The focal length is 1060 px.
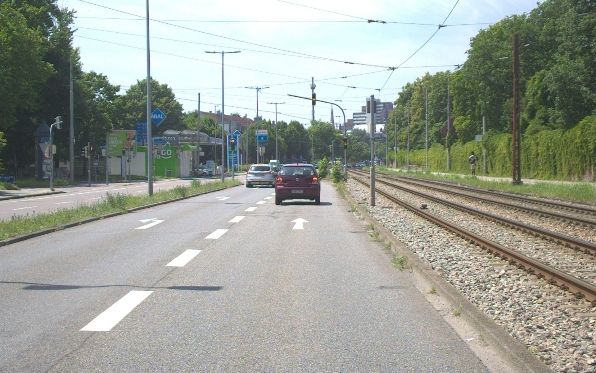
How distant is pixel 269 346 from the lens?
852 centimetres

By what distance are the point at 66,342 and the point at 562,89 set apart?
2091 inches

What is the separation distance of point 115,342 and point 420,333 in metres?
2.58

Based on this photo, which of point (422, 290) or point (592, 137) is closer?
point (422, 290)

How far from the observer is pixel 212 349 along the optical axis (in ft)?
27.7

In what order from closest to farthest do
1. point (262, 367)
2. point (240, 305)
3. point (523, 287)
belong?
point (262, 367) < point (240, 305) < point (523, 287)

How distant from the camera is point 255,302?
11.2 metres

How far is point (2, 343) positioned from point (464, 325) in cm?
406

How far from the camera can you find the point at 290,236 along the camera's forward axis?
68.8 feet

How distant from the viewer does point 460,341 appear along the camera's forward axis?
347 inches

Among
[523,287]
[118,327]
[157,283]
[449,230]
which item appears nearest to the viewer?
[118,327]

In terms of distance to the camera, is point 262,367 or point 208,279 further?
point 208,279

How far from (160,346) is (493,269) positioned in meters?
6.82

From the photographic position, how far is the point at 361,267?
15.0 meters

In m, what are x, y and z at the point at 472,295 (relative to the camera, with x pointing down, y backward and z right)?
(1.19, -11.31, 1.88)

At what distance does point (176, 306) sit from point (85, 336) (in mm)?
1927

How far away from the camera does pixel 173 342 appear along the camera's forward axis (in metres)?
8.73

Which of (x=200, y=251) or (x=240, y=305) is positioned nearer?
(x=240, y=305)

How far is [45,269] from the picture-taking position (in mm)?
14579

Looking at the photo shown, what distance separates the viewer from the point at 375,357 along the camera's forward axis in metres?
8.13

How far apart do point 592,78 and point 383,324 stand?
170ft

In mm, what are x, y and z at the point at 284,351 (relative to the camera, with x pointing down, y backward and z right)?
(1308, -8315, -94)

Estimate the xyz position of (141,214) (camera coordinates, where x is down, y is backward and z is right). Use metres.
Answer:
(0.86, -29.30, -4.26)
